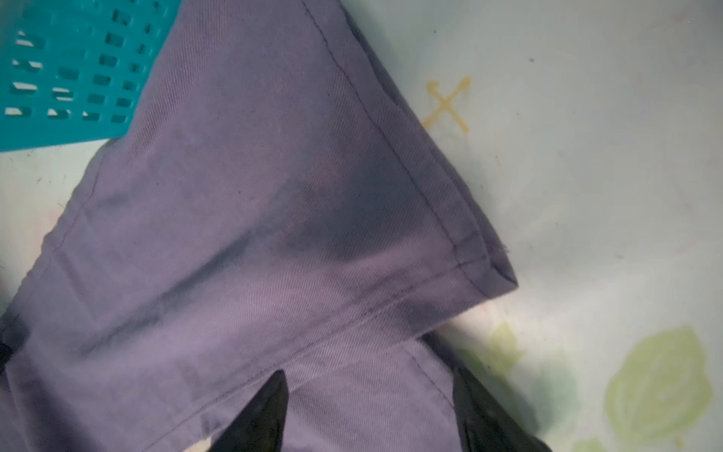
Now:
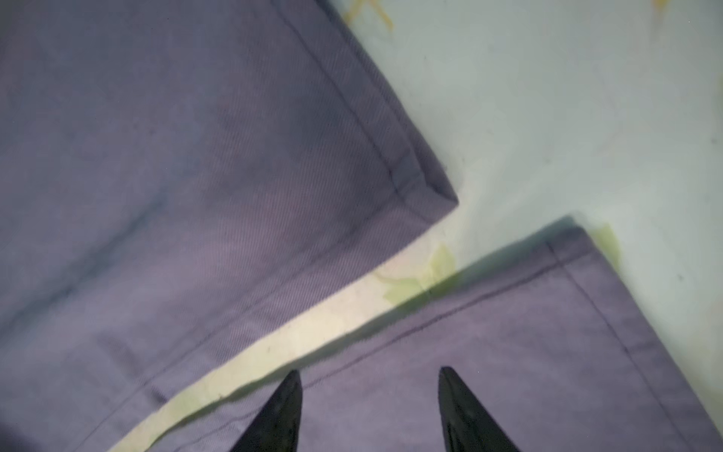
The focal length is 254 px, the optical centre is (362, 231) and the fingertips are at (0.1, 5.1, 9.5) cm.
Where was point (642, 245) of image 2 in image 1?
out of view
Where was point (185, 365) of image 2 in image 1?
[233, 400]
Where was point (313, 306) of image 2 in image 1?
[360, 359]
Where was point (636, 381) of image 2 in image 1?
out of view
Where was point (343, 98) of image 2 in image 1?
[415, 185]
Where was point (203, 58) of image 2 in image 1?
[300, 146]
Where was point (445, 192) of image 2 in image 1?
[506, 273]
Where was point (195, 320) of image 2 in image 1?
[252, 355]
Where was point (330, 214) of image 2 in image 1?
[387, 272]
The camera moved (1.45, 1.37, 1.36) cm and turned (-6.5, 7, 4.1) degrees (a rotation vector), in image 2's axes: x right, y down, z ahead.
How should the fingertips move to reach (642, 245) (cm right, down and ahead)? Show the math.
Match in image 1: out of view, so can't triangulate
Depth by eye: about 10.1 cm
Right of the camera = (x - centre x) * depth / focal length = (642 - 362) * 10.1 / 254 = 11.1 cm
Down from the camera = (y - centre y) * depth / focal length = (245 - 231) * 10.1 / 254 = 0.6 cm
Offset = (right, down, depth) - fingertips = (11.1, 0.6, 10.1) - (0.1, 5.1, 9.5) = (11.0, -4.5, 0.6) cm
Would closing now pinch that exact spot? no
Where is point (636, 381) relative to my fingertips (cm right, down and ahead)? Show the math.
Match in image 1: out of view, so can't triangulate
Depth by eye: about 11.7 cm
Right of the camera: about 12.7 cm
Down from the camera: about 6.5 cm
Offset = (right, down, depth) - fingertips = (12.7, 6.5, 11.7) - (0.1, 5.1, 9.5) = (12.6, 1.4, 2.2) cm
Would closing now pinch that exact spot? no
